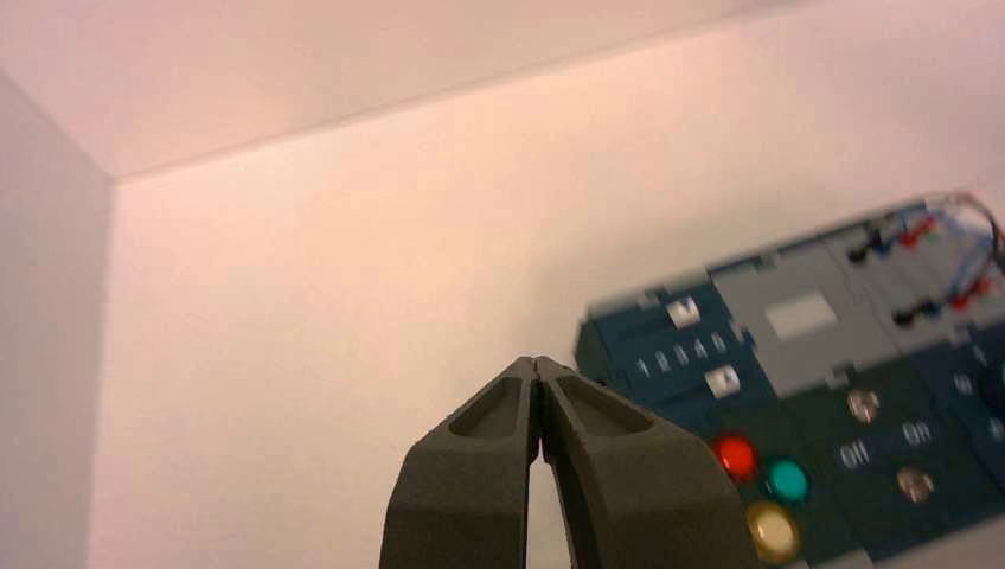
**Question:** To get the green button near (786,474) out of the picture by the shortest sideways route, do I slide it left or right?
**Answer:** right

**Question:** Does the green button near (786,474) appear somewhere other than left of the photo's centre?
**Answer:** yes

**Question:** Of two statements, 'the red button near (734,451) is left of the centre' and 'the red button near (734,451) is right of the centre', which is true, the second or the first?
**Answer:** the second

